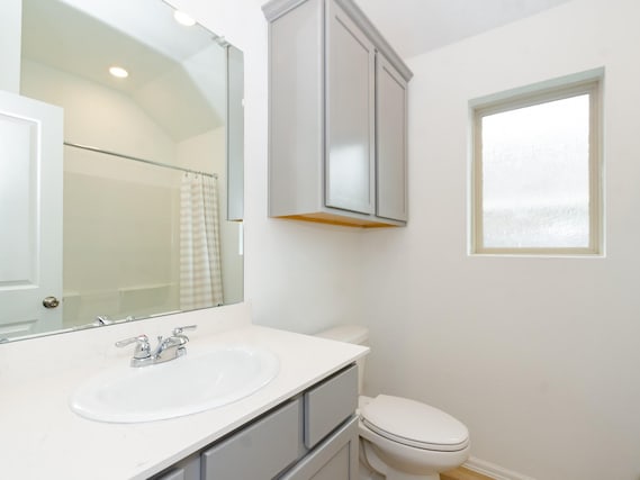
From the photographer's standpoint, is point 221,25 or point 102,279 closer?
point 102,279

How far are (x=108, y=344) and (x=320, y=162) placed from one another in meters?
0.93

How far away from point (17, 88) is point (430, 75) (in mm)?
1852

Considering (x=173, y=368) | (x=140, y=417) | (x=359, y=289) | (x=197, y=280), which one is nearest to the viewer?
(x=140, y=417)

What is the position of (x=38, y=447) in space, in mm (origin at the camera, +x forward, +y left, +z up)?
(500, 454, -336)

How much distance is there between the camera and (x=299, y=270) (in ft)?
5.34

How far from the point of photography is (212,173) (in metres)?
1.24

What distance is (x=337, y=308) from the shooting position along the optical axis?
6.23 feet

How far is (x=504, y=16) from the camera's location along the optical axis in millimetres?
1600

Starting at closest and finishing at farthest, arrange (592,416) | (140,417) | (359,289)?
(140,417) < (592,416) < (359,289)

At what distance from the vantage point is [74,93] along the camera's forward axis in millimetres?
887

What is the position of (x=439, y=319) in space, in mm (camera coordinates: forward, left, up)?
(1799, -676, -455)

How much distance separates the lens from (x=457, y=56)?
1.76 m

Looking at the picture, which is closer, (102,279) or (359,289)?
(102,279)

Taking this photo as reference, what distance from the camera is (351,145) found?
1.39 metres

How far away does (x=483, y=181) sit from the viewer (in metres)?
1.81

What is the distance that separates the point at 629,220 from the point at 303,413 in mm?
1562

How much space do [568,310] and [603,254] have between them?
29 centimetres

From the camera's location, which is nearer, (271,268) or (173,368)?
(173,368)

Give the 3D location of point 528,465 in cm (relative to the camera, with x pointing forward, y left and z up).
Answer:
(155, -101, -110)

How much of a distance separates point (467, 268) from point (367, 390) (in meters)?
1.02

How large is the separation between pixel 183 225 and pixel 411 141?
1393 mm

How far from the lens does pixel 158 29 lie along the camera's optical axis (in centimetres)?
109
